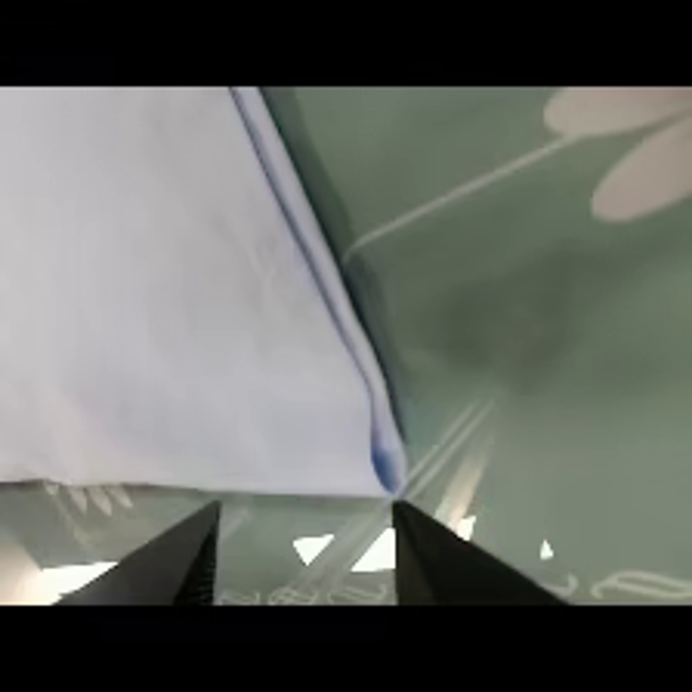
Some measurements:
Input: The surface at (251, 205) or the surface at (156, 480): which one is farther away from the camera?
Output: surface at (156, 480)
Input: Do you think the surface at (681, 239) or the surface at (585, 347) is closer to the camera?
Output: surface at (681, 239)
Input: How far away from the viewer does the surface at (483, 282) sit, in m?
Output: 0.18
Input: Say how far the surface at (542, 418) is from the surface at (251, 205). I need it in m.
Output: 0.10
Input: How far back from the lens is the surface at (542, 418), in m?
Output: 0.19
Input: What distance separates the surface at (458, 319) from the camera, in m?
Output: 0.19
